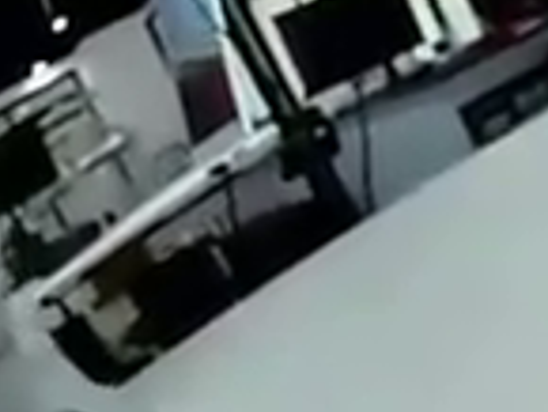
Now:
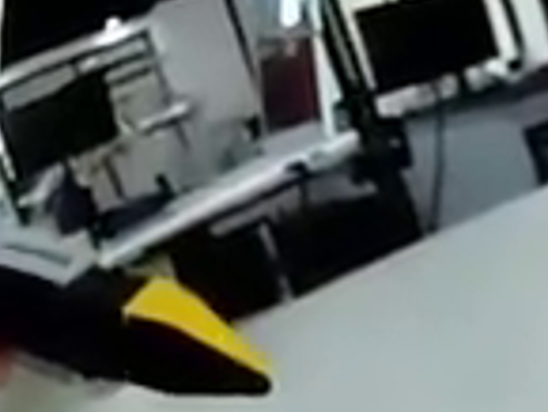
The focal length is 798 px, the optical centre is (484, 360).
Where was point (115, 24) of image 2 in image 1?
[41, 69]
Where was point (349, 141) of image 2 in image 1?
[269, 135]
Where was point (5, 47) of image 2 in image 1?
out of view
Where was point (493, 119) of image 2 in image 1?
[425, 102]
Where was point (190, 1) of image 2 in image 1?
[112, 34]
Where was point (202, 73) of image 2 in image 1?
[134, 103]
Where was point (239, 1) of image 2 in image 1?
[160, 26]
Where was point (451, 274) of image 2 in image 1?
[391, 252]
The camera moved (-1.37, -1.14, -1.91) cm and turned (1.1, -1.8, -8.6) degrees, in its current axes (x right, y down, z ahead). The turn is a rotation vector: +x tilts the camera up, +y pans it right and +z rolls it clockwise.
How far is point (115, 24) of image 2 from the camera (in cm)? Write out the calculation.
Same point in image 1: (41, 69)
Lens distortion: too large to triangulate
Depth by eye ≈ 443.7 cm
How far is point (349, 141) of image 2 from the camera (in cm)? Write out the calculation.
Same point in image 1: (269, 135)
Lens distortion: too large to triangulate
Depth by eye ≈ 69.4 cm
